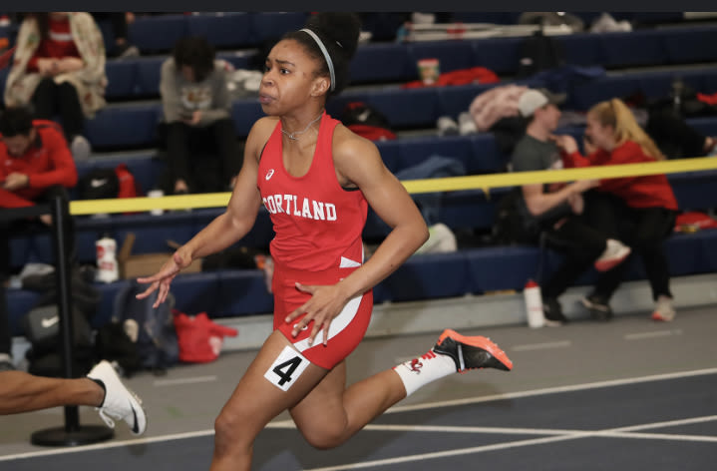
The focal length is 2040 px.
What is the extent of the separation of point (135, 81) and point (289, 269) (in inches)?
466

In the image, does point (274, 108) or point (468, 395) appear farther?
point (468, 395)

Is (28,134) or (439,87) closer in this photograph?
(28,134)

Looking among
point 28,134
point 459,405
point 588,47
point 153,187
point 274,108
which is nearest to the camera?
point 274,108

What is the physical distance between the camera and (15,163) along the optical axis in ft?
46.7

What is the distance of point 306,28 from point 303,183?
1.92ft

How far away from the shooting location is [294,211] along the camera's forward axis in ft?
23.7

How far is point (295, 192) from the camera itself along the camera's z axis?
23.6 feet

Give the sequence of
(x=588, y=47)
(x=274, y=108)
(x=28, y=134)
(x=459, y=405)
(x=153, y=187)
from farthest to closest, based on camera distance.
(x=588, y=47) → (x=153, y=187) → (x=28, y=134) → (x=459, y=405) → (x=274, y=108)

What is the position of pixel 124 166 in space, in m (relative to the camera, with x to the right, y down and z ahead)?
(-1.84, -0.54, 16.02)

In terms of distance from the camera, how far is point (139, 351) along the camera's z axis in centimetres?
1356

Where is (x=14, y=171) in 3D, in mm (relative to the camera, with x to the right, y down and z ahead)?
(-2399, -448, 14250)

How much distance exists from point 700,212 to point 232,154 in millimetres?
4413

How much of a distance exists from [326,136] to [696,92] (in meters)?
13.5

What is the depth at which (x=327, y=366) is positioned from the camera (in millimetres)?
7434

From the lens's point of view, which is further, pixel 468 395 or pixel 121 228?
pixel 121 228

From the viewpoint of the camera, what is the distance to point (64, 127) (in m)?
17.1

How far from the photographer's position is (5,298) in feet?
43.7

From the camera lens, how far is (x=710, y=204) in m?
18.0

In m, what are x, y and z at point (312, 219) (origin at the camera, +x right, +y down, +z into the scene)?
(-0.16, -0.06, 7.24)

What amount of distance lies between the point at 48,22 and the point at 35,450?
7.24 metres

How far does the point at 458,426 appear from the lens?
1090 centimetres

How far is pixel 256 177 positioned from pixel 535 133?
7.76 m
